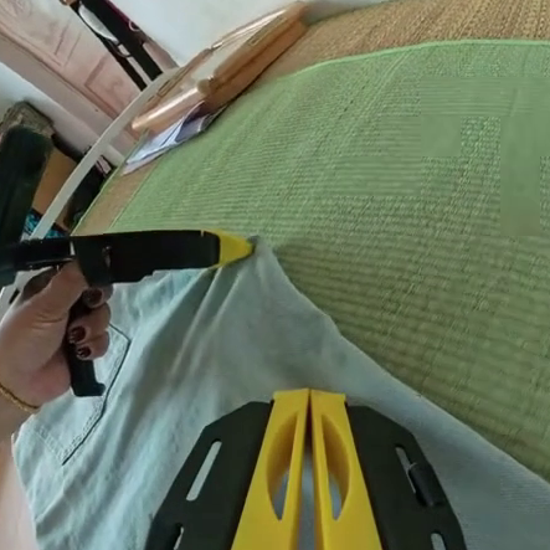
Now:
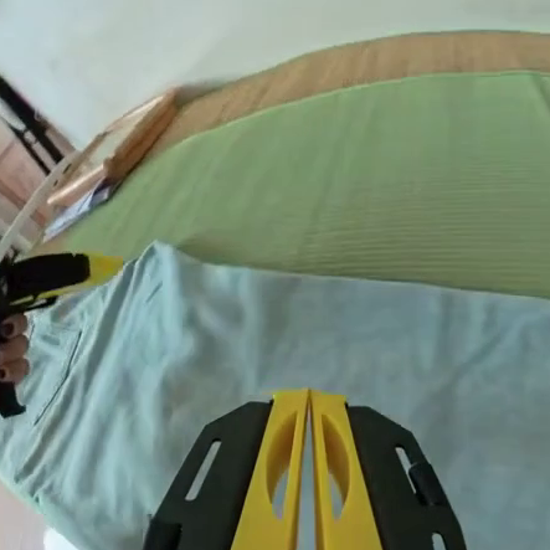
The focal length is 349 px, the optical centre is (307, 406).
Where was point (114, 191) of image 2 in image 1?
[211, 123]
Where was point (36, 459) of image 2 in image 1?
[61, 517]
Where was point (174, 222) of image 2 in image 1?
[284, 195]
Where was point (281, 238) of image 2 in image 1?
[484, 312]
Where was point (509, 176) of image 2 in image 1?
out of view
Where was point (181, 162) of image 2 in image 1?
[306, 95]
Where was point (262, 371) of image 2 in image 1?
out of view
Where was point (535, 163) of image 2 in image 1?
out of view
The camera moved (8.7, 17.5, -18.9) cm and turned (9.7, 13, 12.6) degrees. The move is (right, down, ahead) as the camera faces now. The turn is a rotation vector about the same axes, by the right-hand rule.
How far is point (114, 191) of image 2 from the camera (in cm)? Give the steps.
In image 1: (211, 123)
Lens distortion: too large to triangulate
Estimated depth ~ 77.6 cm
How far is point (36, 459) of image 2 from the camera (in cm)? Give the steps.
In image 1: (61, 517)
Lens distortion: too large to triangulate
Estimated depth ~ 43.6 cm
